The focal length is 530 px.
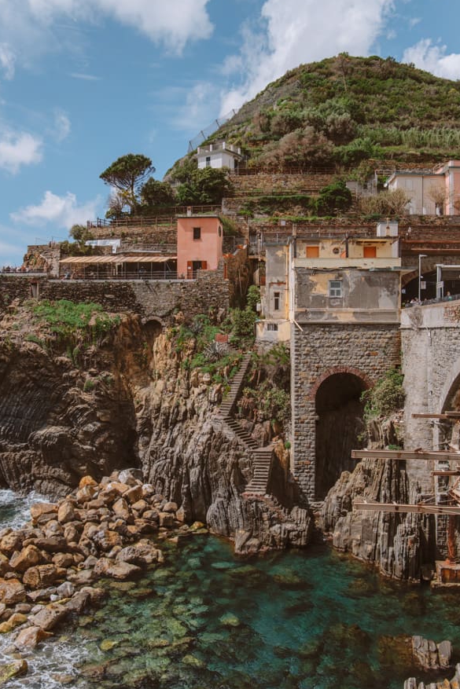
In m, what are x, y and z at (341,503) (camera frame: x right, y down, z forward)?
(4.37, 6.25, 20.79)

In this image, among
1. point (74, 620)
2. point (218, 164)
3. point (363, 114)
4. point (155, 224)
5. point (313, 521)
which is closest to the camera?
point (74, 620)

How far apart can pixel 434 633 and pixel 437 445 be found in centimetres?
593

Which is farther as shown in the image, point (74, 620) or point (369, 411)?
point (369, 411)

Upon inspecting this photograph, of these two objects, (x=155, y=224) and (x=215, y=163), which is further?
(x=215, y=163)

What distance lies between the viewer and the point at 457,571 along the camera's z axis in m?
17.2

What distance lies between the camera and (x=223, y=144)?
172 feet

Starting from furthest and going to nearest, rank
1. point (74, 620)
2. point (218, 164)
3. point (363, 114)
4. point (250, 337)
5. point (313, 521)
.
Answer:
point (363, 114), point (218, 164), point (250, 337), point (313, 521), point (74, 620)

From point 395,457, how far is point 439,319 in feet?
17.5

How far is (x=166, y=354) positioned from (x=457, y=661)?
796 inches

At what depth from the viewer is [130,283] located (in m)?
31.7

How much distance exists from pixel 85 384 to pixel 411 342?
1742cm

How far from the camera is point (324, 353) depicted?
2236 cm

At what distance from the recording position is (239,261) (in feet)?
108

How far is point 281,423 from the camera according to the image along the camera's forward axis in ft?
78.1

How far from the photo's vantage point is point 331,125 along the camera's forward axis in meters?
53.8

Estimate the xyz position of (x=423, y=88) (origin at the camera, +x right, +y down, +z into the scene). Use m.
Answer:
(24.93, -33.03, 69.09)

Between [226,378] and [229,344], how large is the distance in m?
2.42

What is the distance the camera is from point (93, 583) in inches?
711

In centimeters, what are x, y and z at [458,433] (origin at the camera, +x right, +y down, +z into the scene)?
(758, 295, 1768)

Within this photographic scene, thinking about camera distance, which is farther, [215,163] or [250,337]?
[215,163]

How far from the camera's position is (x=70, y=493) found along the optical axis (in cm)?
2732

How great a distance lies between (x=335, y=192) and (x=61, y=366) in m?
24.1
